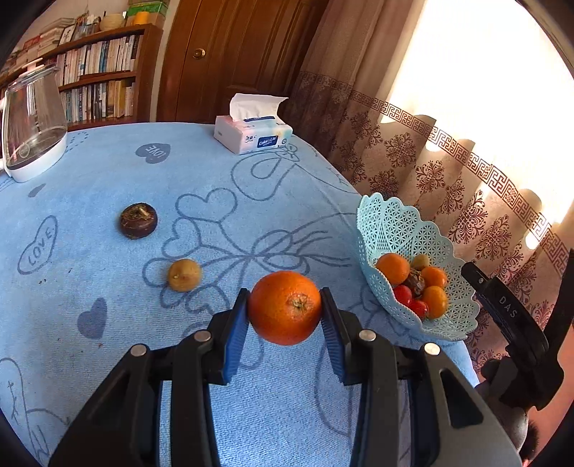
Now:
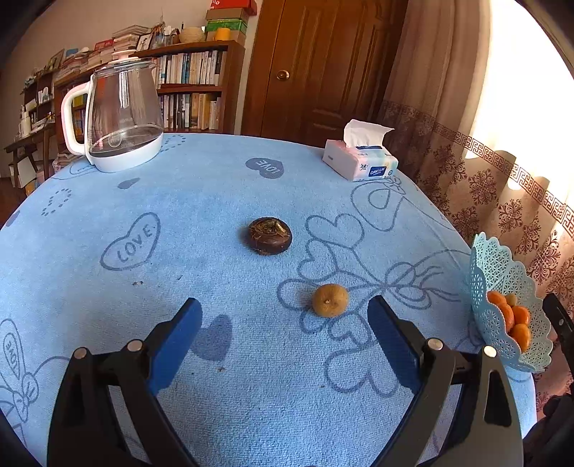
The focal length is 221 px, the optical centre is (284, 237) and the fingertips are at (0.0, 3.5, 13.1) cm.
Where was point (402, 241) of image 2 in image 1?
[282, 208]
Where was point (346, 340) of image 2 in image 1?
[203, 312]
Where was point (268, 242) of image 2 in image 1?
[134, 227]
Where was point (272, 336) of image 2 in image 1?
[137, 312]
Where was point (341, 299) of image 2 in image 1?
[190, 273]
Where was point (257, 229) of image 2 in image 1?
[124, 216]
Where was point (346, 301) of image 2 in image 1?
[196, 275]
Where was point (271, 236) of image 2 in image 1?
[136, 221]
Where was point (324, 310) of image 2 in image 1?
[176, 285]
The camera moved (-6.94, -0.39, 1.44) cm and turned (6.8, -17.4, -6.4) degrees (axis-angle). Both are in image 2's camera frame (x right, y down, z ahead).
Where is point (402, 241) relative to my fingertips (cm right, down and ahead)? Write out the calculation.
Same point in image 1: (282, 208)
Lens distortion: too large to triangulate
Estimated depth ≈ 25.7 cm
Right of the camera ≈ 15.3 cm
Down from the camera ≈ 0.5 cm
From the fingertips = (right, down, depth) − fingertips = (15.3, 0.5, 25.7) − (0.0, 3.5, 13.1) = (15.3, -3.0, 12.6) cm
Between the fingers? no
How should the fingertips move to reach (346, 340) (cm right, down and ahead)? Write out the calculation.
Same point in image 1: (203, 312)
Lens distortion: too large to triangulate
Estimated depth ≈ 15.0 cm
Right of the camera ≈ 4.7 cm
Down from the camera ≈ 7.8 cm
From the fingertips = (right, down, depth) − fingertips = (4.7, 7.8, 15.0) − (0.0, 3.5, 13.1) = (4.7, 4.3, 1.9) cm
Between the fingers? no
